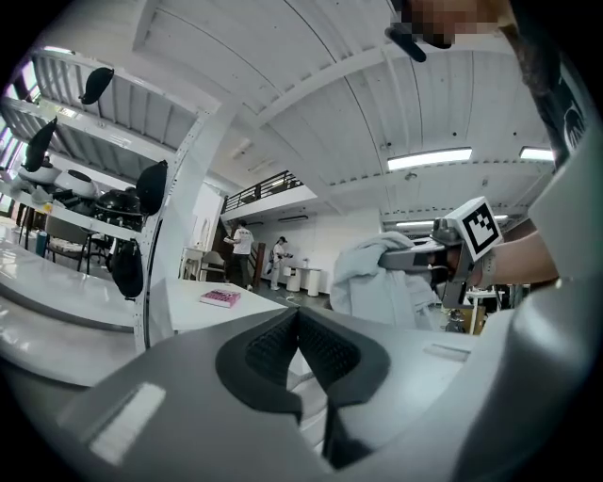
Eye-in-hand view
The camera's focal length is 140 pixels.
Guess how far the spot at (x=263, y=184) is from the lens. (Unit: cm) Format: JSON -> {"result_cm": 537.9}
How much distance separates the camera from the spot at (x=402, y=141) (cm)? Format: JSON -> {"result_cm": 159.4}
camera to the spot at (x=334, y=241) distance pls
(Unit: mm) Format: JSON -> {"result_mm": 4032}
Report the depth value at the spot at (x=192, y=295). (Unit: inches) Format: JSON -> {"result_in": 26.5}
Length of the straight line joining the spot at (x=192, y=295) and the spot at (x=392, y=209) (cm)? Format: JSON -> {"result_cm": 466.9}
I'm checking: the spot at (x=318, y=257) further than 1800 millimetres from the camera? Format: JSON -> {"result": true}
